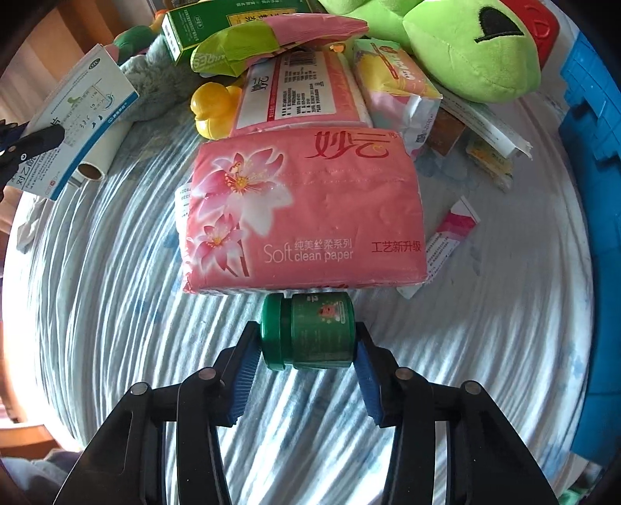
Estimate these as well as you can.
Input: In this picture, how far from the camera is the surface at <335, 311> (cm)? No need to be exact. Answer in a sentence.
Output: The depth is 11 centimeters.
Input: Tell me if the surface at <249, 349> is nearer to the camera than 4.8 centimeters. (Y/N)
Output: N
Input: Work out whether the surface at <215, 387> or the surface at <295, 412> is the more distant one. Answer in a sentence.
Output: The surface at <295, 412> is more distant.
